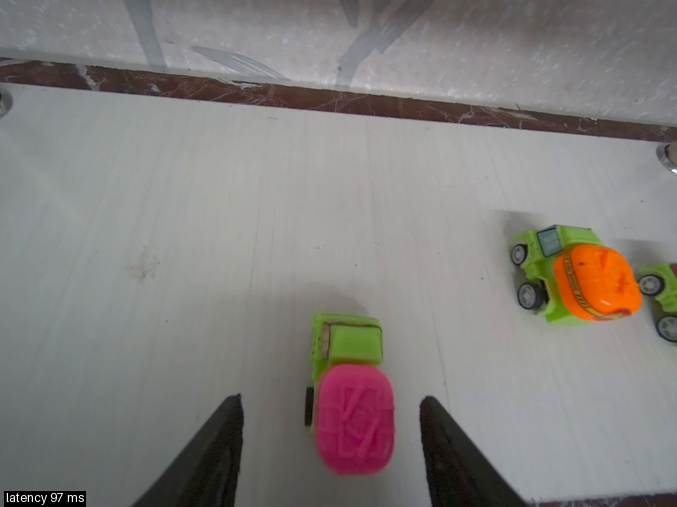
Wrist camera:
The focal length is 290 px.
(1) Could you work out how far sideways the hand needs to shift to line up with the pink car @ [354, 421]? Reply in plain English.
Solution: Maybe 0.7 cm to the right.
